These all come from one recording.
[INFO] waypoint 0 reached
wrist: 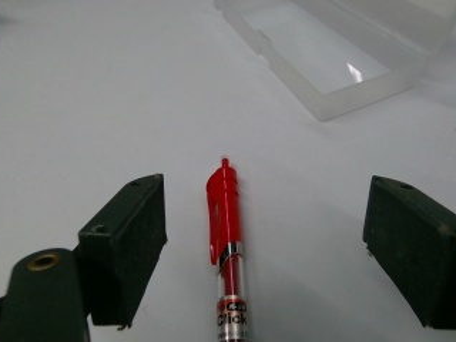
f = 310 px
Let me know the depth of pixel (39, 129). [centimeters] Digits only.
22.7
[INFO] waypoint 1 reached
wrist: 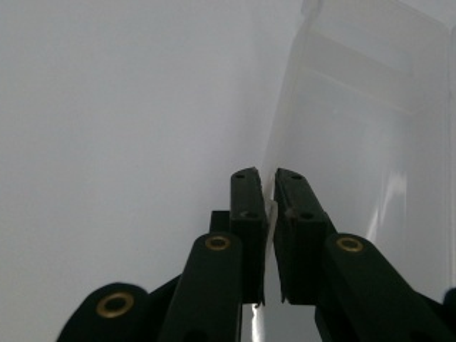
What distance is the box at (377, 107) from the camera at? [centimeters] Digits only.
13.5
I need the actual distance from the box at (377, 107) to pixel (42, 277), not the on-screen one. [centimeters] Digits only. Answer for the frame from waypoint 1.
15.2
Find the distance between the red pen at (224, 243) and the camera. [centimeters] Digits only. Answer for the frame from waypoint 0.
13.3
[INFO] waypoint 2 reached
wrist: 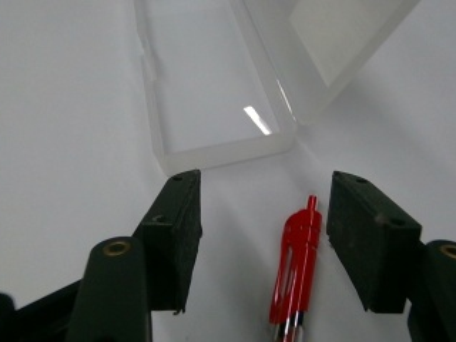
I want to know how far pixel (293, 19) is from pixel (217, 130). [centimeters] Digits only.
7.4
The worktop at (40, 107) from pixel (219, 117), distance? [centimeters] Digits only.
10.7
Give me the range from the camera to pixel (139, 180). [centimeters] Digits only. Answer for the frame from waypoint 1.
13.4
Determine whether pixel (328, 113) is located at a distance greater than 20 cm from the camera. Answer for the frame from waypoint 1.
No.
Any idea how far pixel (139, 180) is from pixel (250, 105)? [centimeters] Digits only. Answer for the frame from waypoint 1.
6.5
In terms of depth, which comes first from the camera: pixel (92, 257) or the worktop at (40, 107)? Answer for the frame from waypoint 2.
pixel (92, 257)
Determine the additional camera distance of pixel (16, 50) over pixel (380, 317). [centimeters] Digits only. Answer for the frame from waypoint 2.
8.8
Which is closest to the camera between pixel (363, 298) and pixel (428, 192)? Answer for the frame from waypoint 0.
pixel (363, 298)
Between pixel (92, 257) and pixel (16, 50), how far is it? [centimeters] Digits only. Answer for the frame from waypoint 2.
21.4
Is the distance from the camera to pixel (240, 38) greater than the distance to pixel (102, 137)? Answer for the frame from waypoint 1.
Yes.
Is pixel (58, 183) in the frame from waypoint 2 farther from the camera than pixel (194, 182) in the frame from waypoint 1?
Yes.
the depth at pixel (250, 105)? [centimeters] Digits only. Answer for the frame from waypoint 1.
15.4
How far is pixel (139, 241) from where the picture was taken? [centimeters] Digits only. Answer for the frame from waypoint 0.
7.9
